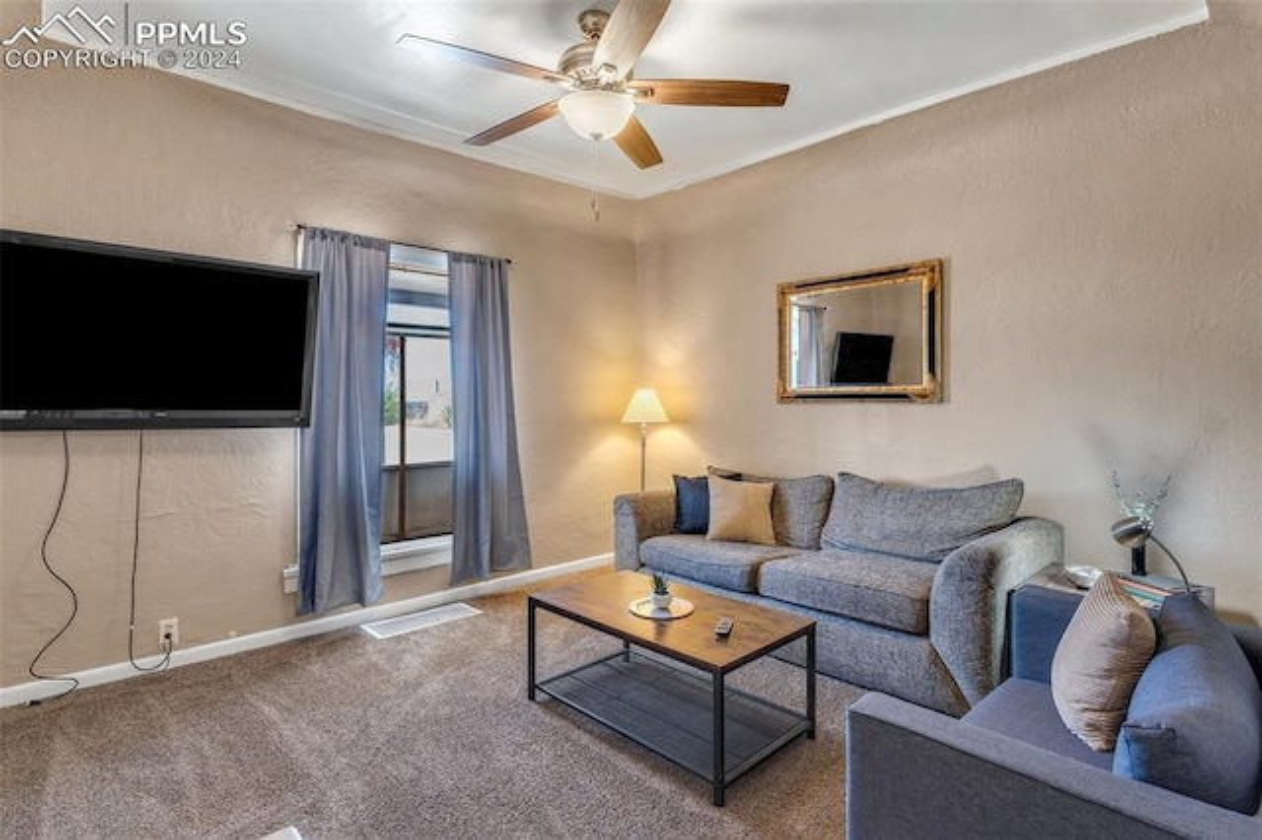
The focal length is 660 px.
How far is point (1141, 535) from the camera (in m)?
2.60
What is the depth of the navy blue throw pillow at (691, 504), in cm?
417.2
